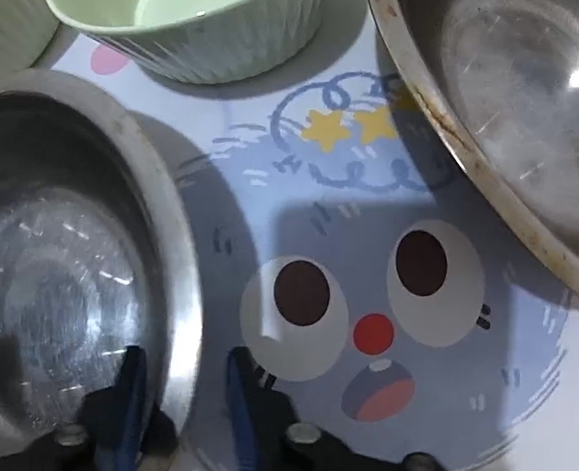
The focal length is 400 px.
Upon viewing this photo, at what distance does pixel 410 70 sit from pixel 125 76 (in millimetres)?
132

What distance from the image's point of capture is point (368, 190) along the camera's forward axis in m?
0.147

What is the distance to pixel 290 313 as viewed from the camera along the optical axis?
142mm

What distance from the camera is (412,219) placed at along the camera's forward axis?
0.144 metres

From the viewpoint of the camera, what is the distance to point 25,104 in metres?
0.116

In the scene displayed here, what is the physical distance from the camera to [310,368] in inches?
5.44

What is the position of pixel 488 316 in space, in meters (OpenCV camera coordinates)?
(0.078, 0.028, 0.136)

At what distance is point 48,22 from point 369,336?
0.702ft

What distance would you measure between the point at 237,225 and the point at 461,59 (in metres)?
0.123

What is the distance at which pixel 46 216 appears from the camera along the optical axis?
150mm

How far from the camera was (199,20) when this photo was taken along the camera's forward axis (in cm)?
9.8

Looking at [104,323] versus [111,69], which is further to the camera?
[111,69]

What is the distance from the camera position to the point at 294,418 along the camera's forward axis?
8.8 centimetres

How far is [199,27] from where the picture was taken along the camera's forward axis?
0.102 meters

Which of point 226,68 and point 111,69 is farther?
point 111,69

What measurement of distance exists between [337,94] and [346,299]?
80 millimetres

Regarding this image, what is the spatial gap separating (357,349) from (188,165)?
0.096 metres

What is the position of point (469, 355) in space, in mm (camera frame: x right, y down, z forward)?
(70, 42, 134)

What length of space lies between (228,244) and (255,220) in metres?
0.014

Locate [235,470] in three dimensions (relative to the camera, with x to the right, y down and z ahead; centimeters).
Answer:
(-1.6, 9.0, 13.4)
